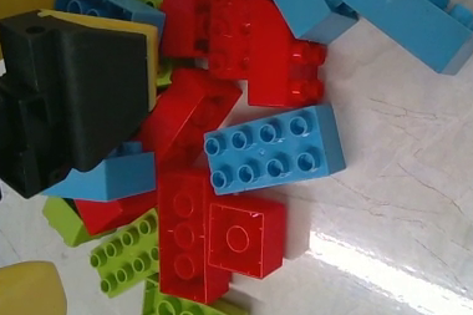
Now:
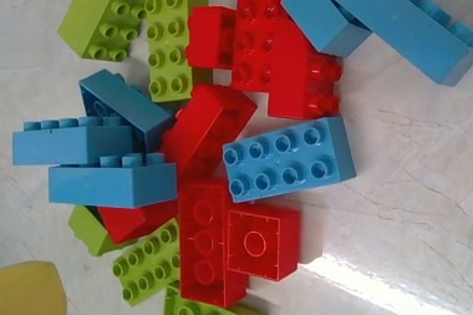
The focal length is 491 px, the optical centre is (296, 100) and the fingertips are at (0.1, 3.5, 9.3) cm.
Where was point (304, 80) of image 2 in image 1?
[285, 67]
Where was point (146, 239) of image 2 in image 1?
[124, 230]
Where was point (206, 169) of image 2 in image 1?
[186, 158]
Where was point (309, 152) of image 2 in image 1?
[295, 143]
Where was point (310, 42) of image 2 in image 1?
[289, 28]
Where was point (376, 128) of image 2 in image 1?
[368, 119]
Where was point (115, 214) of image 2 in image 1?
[91, 206]
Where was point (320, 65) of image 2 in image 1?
[301, 49]
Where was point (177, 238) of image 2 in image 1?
[156, 230]
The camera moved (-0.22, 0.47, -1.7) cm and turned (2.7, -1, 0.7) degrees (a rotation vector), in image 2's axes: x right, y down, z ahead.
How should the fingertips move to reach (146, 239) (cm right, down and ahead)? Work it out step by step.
Same point in image 1: (124, 230)
Lens distortion: small
Without the rotation = (124, 230) rotated by (-2.7, 1, -0.7) degrees = (133, 256)
Shift in y = 256 - 239 = 17 px
Pixels from centre = 256 - 100 = 156 px
Depth = (focal length · move down - pixels from centre · move ahead) / shift = (491 · 0.47 - 156 · (-1.7)) / 17 = (230.77 - (-265.2)) / 17 = 495.97 / 17 = 29.2 cm
Right of the camera ≈ -9.0 cm
Down from the camera ≈ 8.4 cm
Offset = (right, down, depth) - fingertips = (-9.0, 8.4, 29.2) - (0.1, 3.5, 9.3) = (-9.1, 4.9, 19.9) cm
Between the fingers? no
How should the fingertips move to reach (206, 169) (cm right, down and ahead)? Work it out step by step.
Same point in image 1: (186, 158)
Lens distortion: small
Without the rotation = (186, 158) rotated by (-2.7, 1, -0.7) degrees = (195, 183)
Shift in y = 183 - 169 = 14 px
Pixels from centre = 183 - 100 = 83 px
Depth = (focal length · move down - pixels from centre · move ahead) / shift = (491 · 0.47 - 83 · (-1.7)) / 14 = (230.77 - (-141.1)) / 14 = 371.87 / 14 = 26.6 cm
Right of the camera = (x - centre x) · depth / focal length = (206 - 296) · 26.6 / 491 = -4.9 cm
Down from the camera = (y - centre y) · depth / focal length = (169 - 100) · 26.6 / 491 = 3.7 cm
Offset = (right, down, depth) - fingertips = (-4.9, 3.7, 26.6) - (0.1, 3.5, 9.3) = (-5.0, 0.2, 17.3) cm
Between the fingers? no
